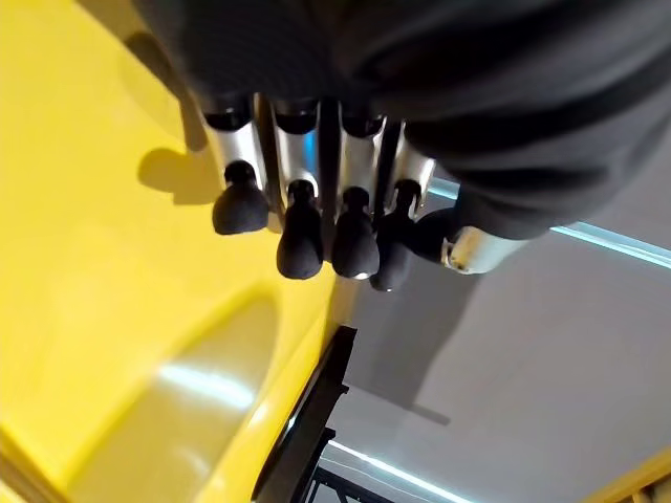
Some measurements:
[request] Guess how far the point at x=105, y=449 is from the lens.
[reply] Approximately 0.144 m.
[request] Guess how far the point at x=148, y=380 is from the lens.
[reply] Approximately 0.152 m.
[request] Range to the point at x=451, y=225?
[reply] Approximately 0.102 m.
